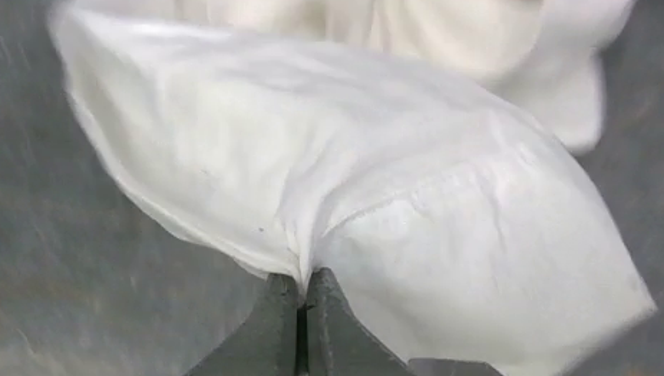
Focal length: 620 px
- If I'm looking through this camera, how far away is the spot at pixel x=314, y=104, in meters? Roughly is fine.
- 0.18 m
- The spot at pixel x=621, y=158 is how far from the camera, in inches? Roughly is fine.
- 16 in
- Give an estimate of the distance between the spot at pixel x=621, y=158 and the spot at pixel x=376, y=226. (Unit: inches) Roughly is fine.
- 13 in
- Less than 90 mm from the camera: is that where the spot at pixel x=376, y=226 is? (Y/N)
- N
